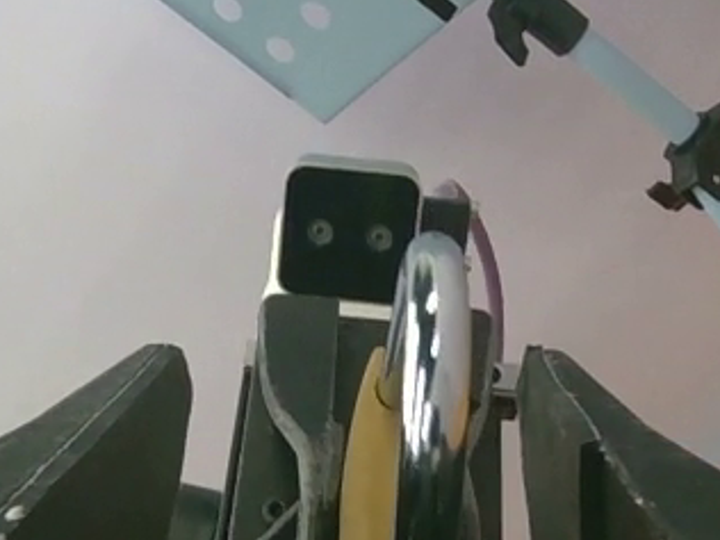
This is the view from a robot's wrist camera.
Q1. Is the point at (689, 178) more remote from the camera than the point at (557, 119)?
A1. Nope.

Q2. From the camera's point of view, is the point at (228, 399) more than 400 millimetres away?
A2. Yep.

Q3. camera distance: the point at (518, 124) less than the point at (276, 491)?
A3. Nope.

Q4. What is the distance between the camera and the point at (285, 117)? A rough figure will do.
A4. Looks like 771 millimetres.

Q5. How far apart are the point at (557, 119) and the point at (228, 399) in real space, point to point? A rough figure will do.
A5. 352 millimetres

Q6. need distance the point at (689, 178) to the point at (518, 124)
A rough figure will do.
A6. Somewhere around 320 millimetres.

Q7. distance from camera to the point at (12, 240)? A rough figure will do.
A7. Around 740 millimetres.

